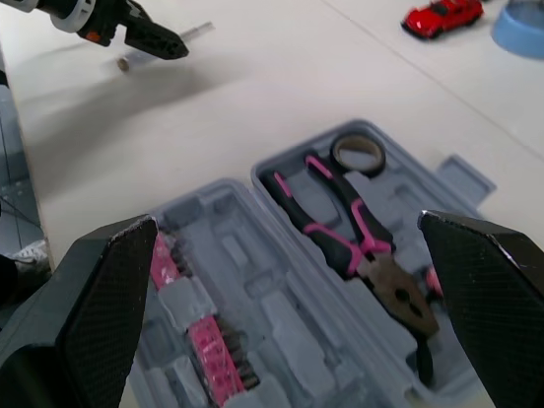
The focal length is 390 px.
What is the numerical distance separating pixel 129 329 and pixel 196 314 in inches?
6.43

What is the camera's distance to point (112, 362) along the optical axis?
0.07 metres

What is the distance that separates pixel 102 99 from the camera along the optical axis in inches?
15.06

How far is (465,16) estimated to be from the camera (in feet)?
1.50

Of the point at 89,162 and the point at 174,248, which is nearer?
the point at 174,248

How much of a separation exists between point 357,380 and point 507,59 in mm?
395

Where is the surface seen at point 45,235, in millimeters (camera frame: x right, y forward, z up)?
(-180, 297, -25)

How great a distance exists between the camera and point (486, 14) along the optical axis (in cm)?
49.2

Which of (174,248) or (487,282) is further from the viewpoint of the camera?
(174,248)

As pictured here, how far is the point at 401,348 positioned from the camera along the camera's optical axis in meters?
0.22

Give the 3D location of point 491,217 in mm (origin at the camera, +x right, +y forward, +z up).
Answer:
(164, 295, -10)

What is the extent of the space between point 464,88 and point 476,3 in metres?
0.15

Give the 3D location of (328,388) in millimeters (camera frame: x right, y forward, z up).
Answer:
(30, 213, -101)

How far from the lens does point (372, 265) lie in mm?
257

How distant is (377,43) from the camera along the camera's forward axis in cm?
44.5

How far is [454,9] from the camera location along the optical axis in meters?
0.46

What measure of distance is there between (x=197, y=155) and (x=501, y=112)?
290 millimetres

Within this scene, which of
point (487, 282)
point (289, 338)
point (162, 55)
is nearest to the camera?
point (487, 282)

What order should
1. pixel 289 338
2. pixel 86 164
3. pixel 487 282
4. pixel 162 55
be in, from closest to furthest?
pixel 487 282 < pixel 289 338 < pixel 86 164 < pixel 162 55

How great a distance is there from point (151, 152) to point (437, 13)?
368 mm

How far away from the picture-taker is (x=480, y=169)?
1.067 feet

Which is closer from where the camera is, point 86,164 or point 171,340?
point 171,340

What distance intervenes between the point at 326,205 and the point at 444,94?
0.20 meters
